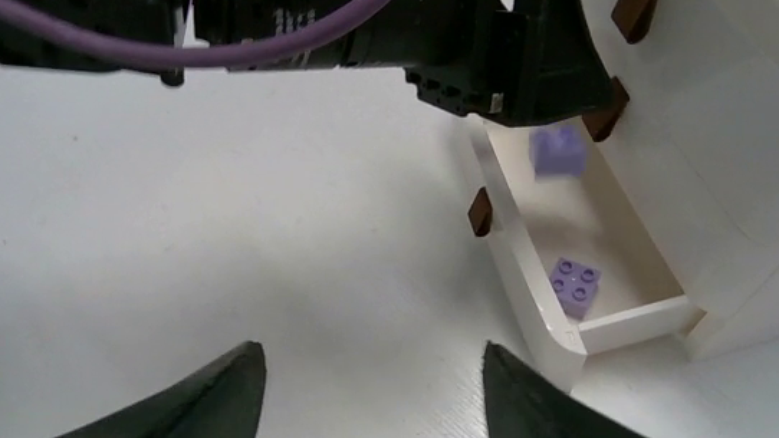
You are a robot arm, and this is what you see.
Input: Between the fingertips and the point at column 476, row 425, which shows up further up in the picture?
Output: The fingertips.
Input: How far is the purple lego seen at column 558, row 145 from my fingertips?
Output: Around 280 mm.
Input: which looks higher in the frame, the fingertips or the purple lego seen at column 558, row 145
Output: The purple lego seen at column 558, row 145.
